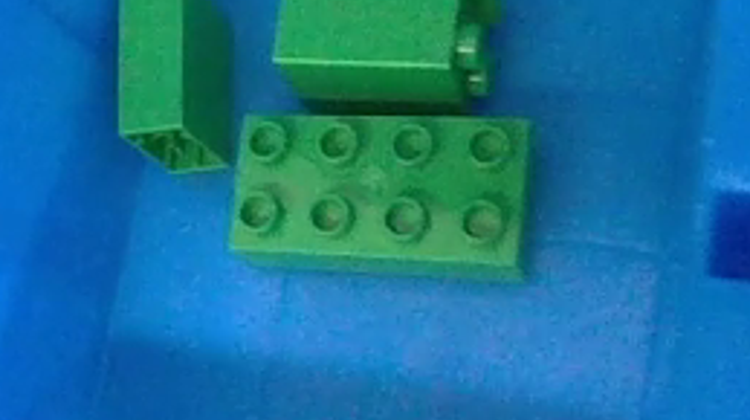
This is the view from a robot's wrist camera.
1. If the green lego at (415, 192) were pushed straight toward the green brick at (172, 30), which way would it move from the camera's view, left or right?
left
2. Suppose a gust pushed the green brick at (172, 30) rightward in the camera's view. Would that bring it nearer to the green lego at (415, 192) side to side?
yes
